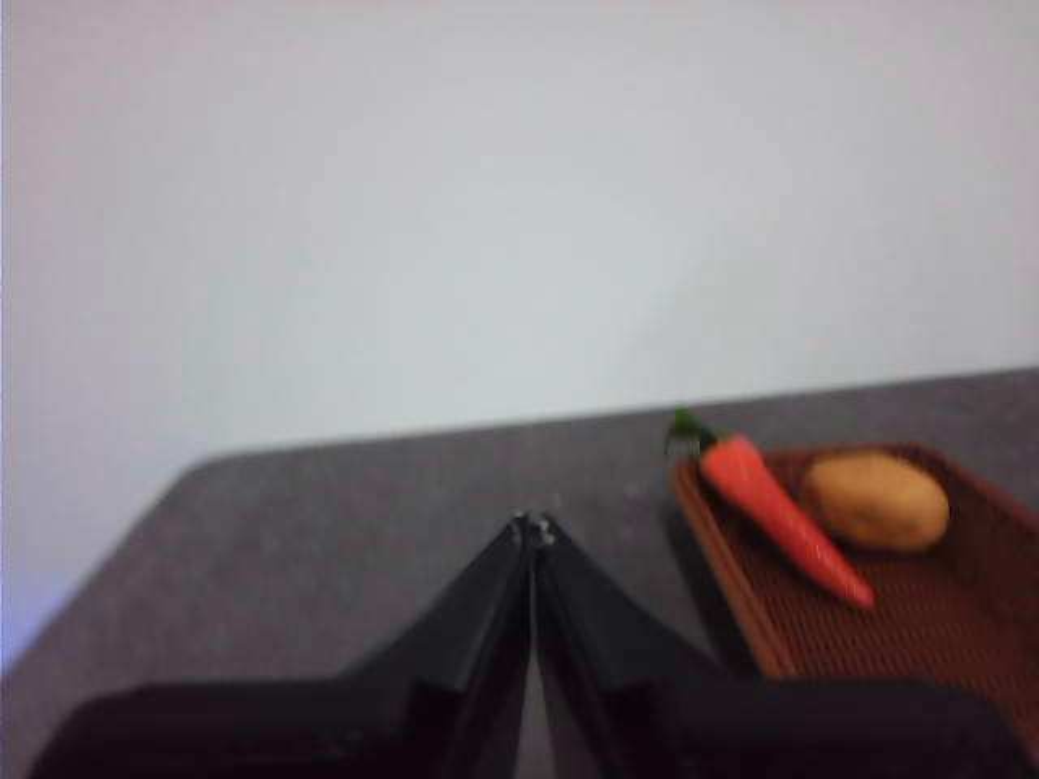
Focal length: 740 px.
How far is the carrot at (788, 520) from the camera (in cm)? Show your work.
Actual span ≈ 17.8 cm
Opposite edges: (678, 410), (872, 604)
Span in pixels = √((872 − 678)² + (604 − 410)²) = 274 px
Depth = focal length × actual span ÷ span in pixels = 740 × 17.8 ÷ 274 = 48.1 cm
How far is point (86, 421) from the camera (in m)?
0.756
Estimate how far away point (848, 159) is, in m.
0.750
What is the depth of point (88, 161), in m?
0.679
